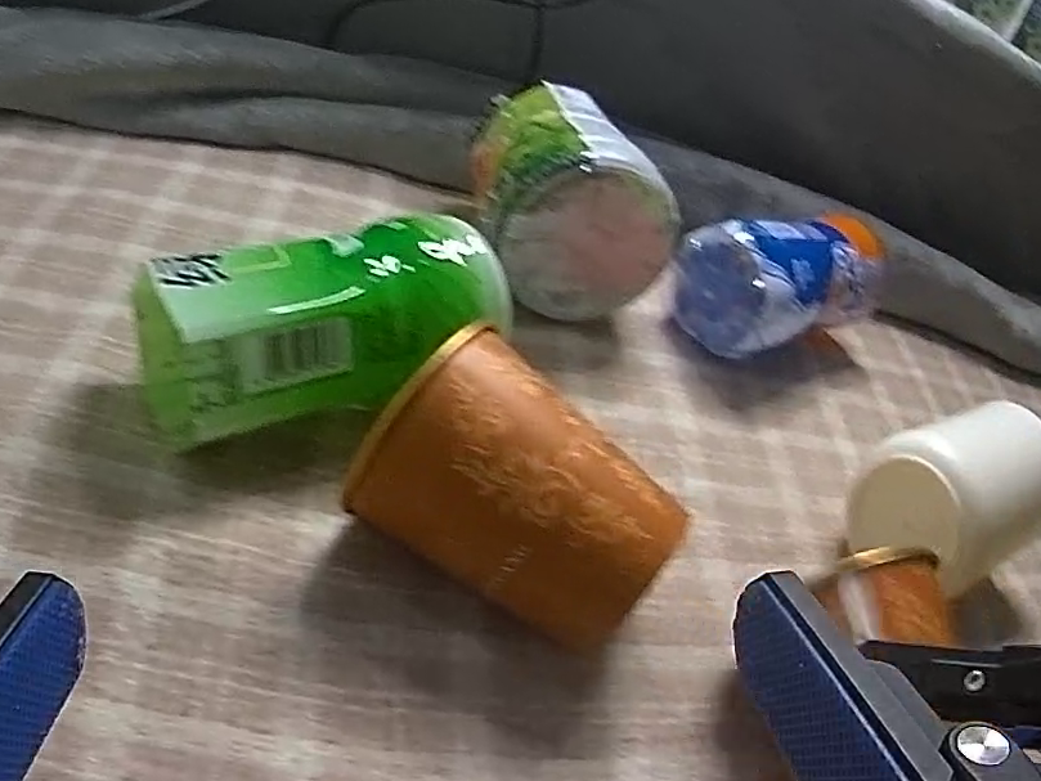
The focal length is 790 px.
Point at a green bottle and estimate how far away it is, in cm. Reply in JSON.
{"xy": [257, 335], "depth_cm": 22.4}
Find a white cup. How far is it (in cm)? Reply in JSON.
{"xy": [973, 485], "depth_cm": 23.6}
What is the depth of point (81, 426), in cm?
24.5
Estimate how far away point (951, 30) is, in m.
0.38
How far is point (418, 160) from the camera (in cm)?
41.1
